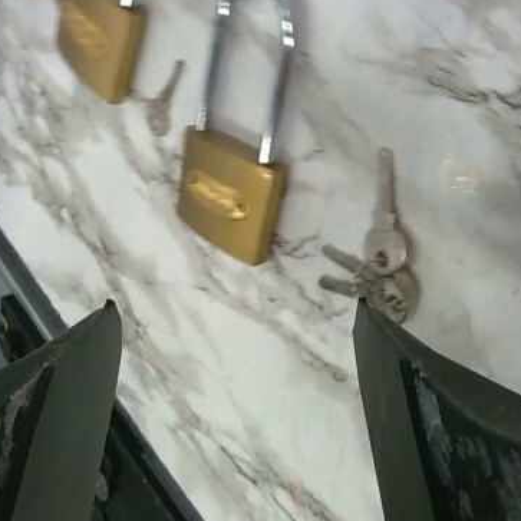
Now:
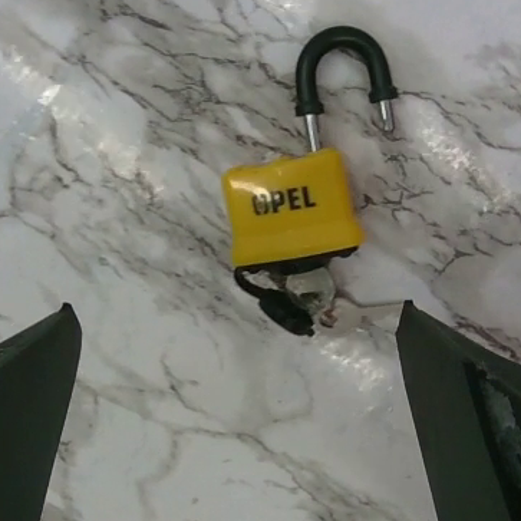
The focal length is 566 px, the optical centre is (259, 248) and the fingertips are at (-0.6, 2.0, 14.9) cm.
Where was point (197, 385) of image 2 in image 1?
out of view
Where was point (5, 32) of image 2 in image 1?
[516, 268]
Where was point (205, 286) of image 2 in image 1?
out of view
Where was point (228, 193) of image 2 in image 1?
out of view
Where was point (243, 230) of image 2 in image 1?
out of view
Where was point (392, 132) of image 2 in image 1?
out of view
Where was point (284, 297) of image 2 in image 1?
out of view
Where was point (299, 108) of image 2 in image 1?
out of view
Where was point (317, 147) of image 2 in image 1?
out of view
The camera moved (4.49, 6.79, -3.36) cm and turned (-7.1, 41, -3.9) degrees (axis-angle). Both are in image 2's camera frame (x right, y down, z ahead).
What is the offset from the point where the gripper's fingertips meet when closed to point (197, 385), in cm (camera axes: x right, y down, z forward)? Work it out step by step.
In image 1: out of view, so can't triangulate
Depth ≈ 25.2 cm
Right of the camera = (x - centre x) * depth / focal length = (197 - 259) * 25.2 / 566 = -2.8 cm
Down from the camera = (y - centre y) * depth / focal length = (385 - 248) * 25.2 / 566 = 6.1 cm
Offset = (right, down, depth) - fingertips = (-2.8, 6.1, 25.2) - (-0.6, 2.0, 14.9) = (-2.2, 4.1, 10.3) cm
Between the fingers? no
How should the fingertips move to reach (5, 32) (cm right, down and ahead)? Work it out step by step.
In image 1: (516, 268)
Lens distortion: small
Corrected for the turn = (516, 268) rotated by (7.1, -41, 3.9) degrees = (91, 198)
Parallax in y = 198 - 32 = 166 px
Pixels from centre = 198 - 248 = -50 px
Depth = (focal length * move down - pixels from centre * move ahead) / parallax = (566 * 6.79 - (-50) * (-3.36)) / 166 = (3843.14 - 168) / 166 = 3675.14 / 166 = 22.1 cm
Right of the camera ≈ -10.1 cm
Down from the camera ≈ -8.5 cm
Offset = (right, down, depth) - fingertips = (-10.1, -8.5, 22.1) - (-0.6, 2.0, 14.9) = (-9.5, -10.5, 7.2) cm
Between the fingers? no
